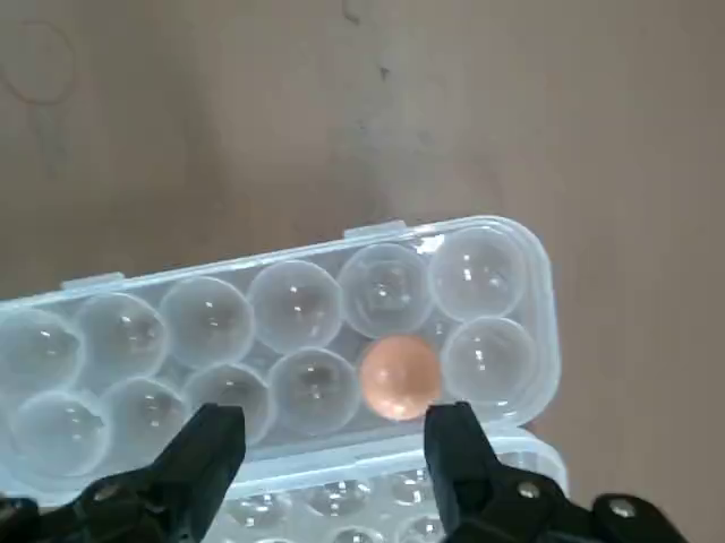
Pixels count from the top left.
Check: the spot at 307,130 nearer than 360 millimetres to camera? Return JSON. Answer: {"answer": true}
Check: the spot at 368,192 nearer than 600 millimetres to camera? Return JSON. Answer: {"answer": true}
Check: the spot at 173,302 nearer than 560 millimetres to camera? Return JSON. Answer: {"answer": true}
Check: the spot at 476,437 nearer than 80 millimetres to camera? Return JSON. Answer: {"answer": false}
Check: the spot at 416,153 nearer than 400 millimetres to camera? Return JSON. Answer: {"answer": true}
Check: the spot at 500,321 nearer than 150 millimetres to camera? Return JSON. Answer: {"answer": false}
